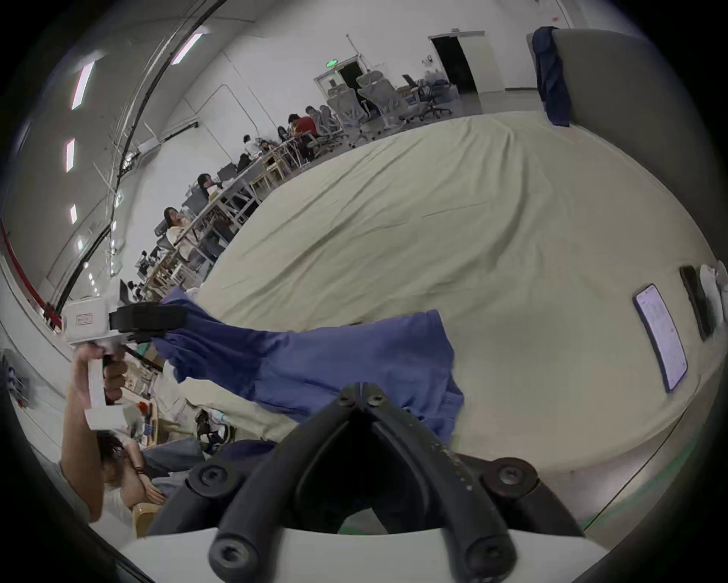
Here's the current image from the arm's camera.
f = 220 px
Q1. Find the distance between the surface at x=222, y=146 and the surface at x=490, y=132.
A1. Approximately 969.8 cm

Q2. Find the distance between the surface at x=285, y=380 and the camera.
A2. Approximately 30.1 cm

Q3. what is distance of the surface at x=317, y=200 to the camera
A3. Approximately 78.5 cm

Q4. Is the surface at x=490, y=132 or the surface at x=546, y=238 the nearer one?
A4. The surface at x=546, y=238

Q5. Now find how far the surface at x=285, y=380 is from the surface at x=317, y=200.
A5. Approximately 69.5 cm

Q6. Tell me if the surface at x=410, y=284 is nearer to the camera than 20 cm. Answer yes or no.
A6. No

